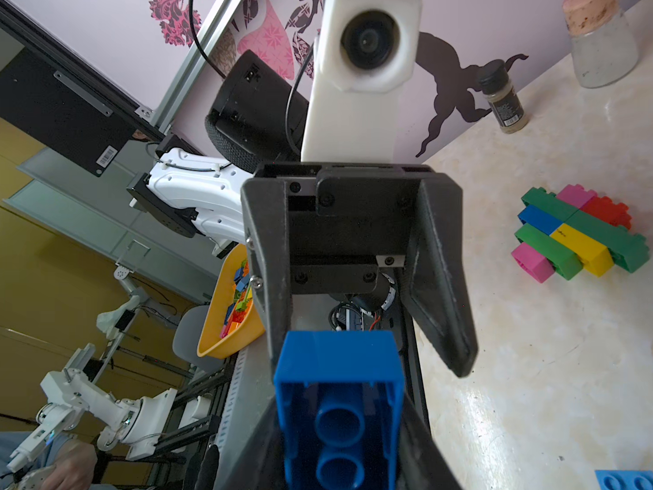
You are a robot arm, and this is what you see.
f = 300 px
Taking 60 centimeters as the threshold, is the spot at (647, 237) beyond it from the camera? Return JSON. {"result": false}
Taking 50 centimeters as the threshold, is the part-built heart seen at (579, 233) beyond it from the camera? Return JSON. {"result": false}
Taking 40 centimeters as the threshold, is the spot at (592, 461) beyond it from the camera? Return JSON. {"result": false}
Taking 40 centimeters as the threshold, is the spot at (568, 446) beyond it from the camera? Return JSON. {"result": false}
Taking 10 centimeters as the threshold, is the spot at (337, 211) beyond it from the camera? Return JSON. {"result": true}
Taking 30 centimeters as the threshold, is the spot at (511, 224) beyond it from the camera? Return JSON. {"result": true}
